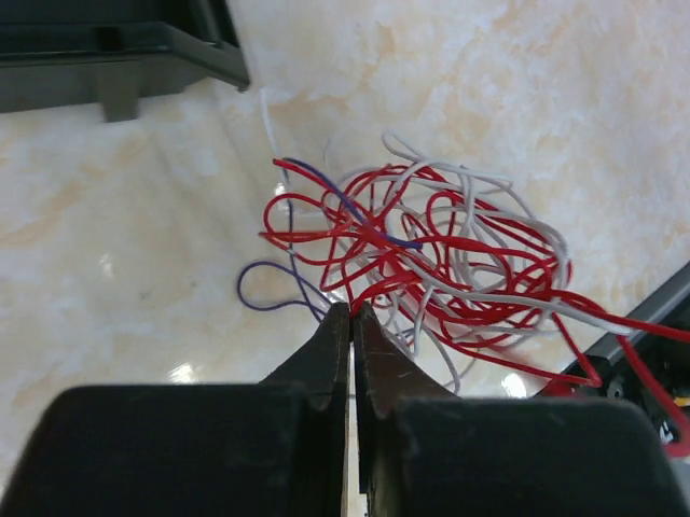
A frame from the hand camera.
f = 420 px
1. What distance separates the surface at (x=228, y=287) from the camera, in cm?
Roughly 21.9 cm
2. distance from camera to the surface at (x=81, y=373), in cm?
Roughly 19.1 cm
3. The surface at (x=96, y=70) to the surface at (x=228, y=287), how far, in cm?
Roughly 11.6 cm
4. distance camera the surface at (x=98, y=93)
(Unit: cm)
Roughly 15.3 cm
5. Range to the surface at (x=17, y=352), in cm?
Roughly 18.0 cm
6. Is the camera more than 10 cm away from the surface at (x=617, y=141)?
Yes
